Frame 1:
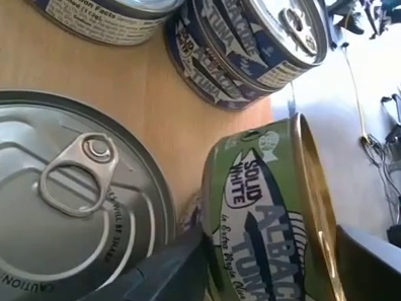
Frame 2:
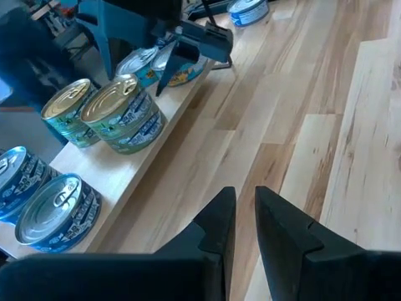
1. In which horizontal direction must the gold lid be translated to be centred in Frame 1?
left
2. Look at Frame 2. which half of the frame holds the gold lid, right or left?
left
